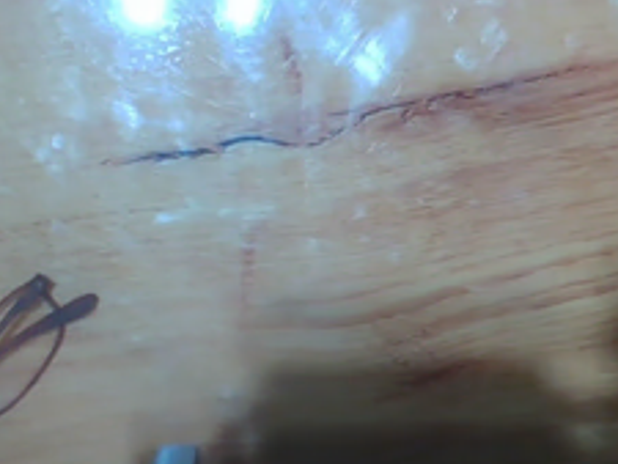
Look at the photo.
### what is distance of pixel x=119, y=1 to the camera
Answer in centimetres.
41.9 cm.

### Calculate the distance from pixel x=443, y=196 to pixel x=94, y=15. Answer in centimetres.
13.5 cm.

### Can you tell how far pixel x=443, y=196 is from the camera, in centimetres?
42.9 cm.

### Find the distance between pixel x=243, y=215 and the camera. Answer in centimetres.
42.7 cm.

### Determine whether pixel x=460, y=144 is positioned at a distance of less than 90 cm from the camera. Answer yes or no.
Yes.

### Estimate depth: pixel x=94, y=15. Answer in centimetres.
41.9 cm.

